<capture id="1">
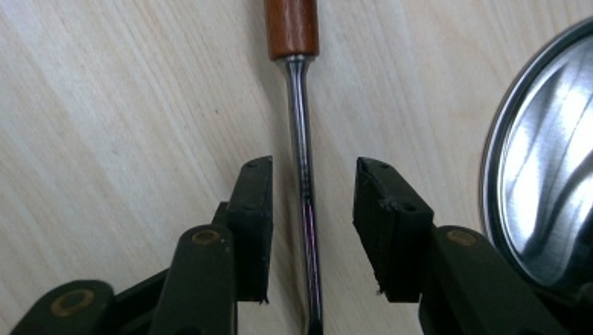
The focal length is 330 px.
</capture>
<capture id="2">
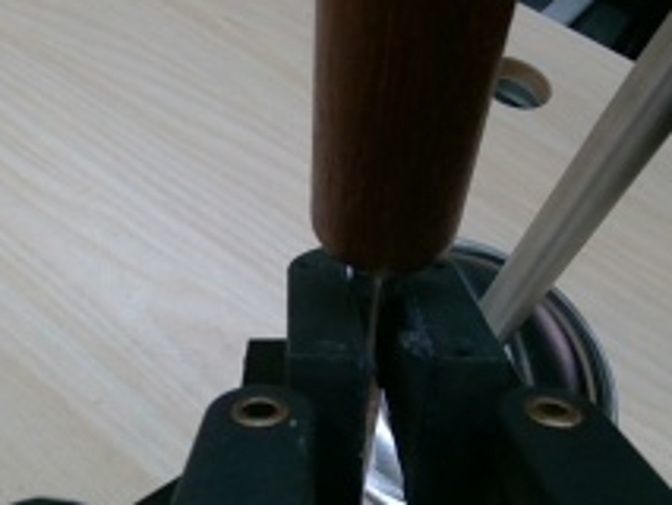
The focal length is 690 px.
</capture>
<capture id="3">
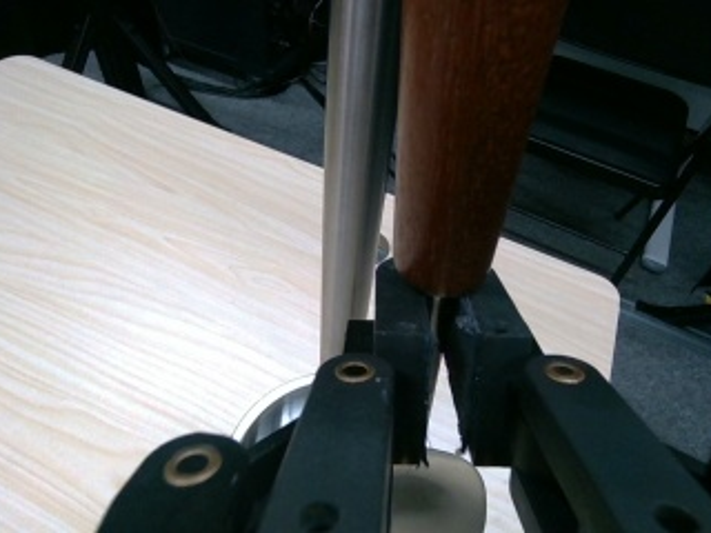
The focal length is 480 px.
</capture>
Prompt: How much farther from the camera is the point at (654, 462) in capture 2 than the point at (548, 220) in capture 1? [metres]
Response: 0.150

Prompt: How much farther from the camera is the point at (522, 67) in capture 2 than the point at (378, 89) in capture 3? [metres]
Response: 0.351

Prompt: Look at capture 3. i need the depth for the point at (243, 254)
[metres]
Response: 0.467

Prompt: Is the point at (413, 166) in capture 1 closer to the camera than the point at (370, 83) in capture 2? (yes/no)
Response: No

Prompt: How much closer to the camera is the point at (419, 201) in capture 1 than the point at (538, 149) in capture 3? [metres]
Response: 0.954

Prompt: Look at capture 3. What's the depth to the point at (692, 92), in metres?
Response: 1.113

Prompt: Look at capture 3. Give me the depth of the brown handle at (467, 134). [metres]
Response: 0.069

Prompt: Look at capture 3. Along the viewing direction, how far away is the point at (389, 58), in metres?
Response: 0.110

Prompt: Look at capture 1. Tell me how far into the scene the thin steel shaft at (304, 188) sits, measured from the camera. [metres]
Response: 0.096

